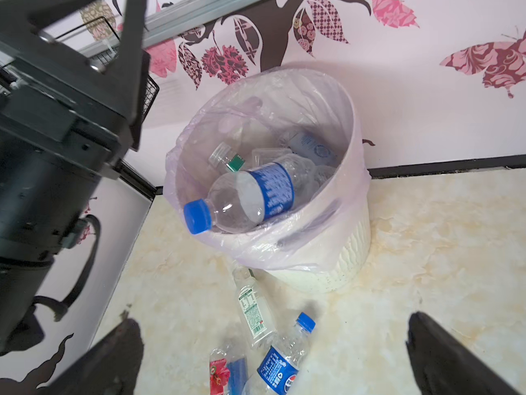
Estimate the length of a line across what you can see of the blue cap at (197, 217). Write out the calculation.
Physical span ≈ 3.3 cm
Edges: (192, 201), (202, 231)
Span in pixels = sqrt((202 - 192)^2 + (231 - 201)^2) = 32 px
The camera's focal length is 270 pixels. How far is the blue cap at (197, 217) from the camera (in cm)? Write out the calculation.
Distance = focal length * physical span / span in pixels = 270 * 3.3 / 32 = 27.8 cm
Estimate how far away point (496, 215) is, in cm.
47.1
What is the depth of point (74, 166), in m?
0.154
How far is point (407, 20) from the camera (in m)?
0.395
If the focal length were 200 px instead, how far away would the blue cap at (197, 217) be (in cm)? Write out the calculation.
Distance = focal length * physical span / span in pixels = 200 * 3.3 / 32 = 20.6 cm
